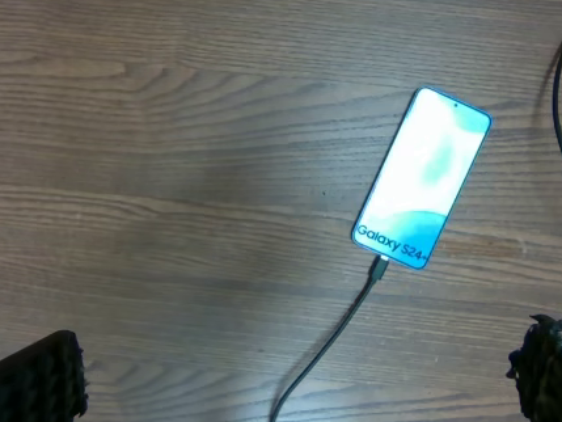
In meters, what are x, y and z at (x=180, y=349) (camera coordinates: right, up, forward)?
(-0.097, -0.133, 0.413)

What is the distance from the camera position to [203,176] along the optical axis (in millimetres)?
400

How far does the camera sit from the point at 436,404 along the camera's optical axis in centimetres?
41.3

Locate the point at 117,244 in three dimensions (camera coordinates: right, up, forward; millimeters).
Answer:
(-155, -32, 406)

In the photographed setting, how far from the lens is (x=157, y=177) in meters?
0.401

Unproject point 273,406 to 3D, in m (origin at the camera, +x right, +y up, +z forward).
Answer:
(-0.007, -0.190, 0.415)

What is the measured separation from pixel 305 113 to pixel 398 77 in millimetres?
92

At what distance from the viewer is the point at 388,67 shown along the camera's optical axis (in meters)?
0.390

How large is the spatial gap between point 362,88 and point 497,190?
160 mm

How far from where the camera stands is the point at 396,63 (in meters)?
0.390

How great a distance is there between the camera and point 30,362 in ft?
0.251

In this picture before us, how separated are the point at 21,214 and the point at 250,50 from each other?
26.6 centimetres

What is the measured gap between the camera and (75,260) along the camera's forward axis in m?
0.408

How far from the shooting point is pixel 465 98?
391mm

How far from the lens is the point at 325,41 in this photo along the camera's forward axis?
0.390 m

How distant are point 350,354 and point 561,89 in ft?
1.049

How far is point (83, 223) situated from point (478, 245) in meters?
0.376

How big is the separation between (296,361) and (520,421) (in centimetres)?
22.9
